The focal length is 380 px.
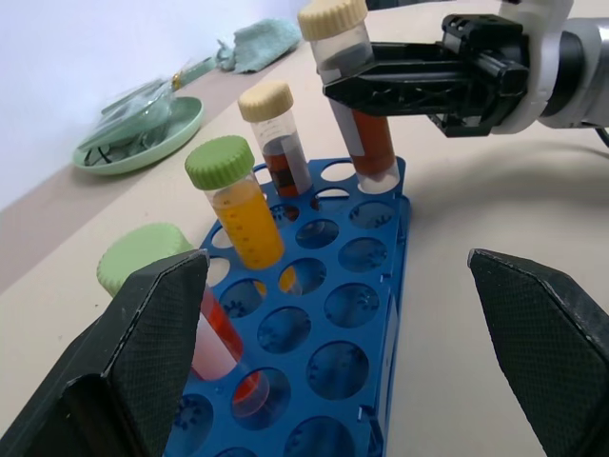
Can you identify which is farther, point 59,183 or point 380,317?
point 59,183

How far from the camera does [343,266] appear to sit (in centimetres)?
21.0

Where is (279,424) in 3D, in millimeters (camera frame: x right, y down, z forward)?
(-10, 78, 149)

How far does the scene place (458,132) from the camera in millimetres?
214

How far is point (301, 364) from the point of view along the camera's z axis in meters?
0.167

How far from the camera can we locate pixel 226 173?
0.178 m

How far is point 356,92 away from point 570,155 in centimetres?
20.5

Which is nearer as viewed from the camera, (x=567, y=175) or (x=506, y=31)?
(x=506, y=31)

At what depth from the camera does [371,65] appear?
0.191 meters

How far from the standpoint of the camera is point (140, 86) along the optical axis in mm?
615

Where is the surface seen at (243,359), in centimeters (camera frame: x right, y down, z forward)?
(-2.9, 6.1, 17.7)

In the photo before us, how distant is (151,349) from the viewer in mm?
69

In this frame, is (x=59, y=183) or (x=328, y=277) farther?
(x=59, y=183)

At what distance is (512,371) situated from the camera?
0.083 metres

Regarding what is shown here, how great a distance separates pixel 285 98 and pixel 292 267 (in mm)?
102

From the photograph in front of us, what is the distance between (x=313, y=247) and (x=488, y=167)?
0.171m

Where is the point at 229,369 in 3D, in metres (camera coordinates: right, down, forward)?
(-0.035, 0.065, 0.173)

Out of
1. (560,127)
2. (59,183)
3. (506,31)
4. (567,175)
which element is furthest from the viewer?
(59,183)

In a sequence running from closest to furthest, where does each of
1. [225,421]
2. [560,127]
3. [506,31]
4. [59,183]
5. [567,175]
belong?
[225,421] → [506,31] → [560,127] → [567,175] → [59,183]

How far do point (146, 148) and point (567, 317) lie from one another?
1.711 ft

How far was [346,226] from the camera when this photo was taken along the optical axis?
9.10 inches

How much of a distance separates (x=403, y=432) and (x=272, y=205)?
6.44 inches

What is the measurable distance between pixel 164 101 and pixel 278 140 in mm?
341
